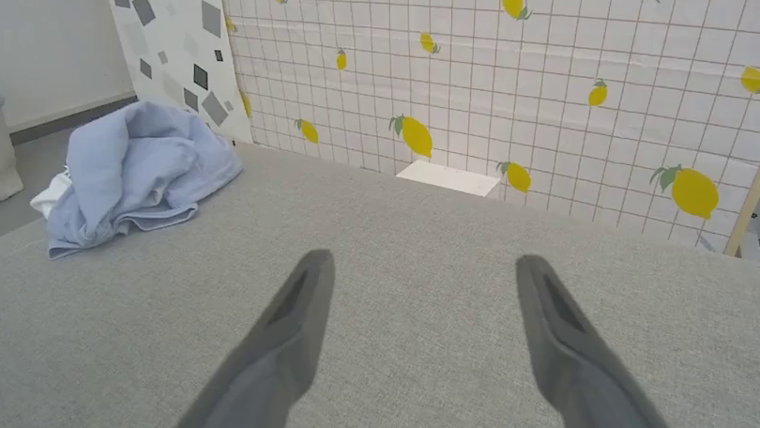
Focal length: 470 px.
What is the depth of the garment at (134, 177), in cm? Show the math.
Real size ≈ 12.3 cm
Edge pixels: (111, 111), (153, 229)
Size in pixels = √((153 − 111)² + (229 − 111)²) = 125 px
Distance from the camera = focal length × real size ÷ size in pixels = 470 × 12.3 ÷ 125 = 46.2 cm
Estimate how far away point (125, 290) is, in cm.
37.6
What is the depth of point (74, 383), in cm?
30.4
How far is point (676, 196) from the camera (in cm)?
87.5
